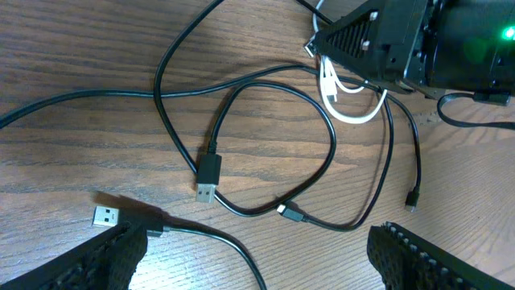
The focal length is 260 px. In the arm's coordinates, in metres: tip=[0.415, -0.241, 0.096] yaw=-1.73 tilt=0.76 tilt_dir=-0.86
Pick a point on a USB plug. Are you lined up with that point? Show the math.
USB plug: pixel (208, 174)
Spot straight below the gripper: (181, 205)
Gap right in the image ≈ 0.015 m
Gap up in the image ≈ 0.022 m
Image right, in the arm's axes = (cos(yaw), sin(yaw)) = (cos(-1.73), sin(-1.73)) = (-0.159, -0.987)
Image up, in the arm's axes = (-sin(yaw), cos(yaw)) = (0.987, -0.159)
Move = gap right × image right + gap up × image up = 0.015 × (-0.159, -0.987) + 0.022 × (0.987, -0.159) = (0.019, -0.018) m
Target = tip + move = (0.415, -0.241) + (0.019, -0.018) = (0.434, -0.259) m
Distance to move = √(0.019² + (-0.018)²) = 0.026 m
Lined up (within 0.02 m)? 0.026 ≥ 0.02, so no
